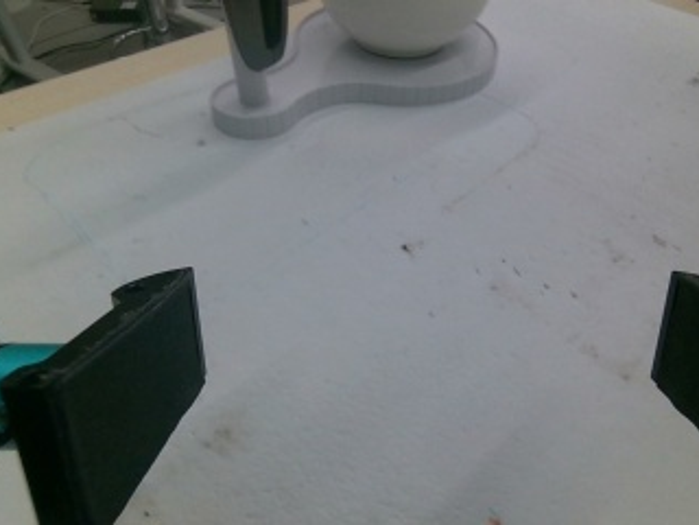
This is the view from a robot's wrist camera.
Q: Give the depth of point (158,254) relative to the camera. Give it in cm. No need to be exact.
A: 25cm
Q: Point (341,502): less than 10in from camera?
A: Yes
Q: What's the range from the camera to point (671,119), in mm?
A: 344mm
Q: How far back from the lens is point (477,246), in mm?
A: 254mm
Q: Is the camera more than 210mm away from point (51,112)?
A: Yes
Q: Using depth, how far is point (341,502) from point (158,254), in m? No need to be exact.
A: 0.15m
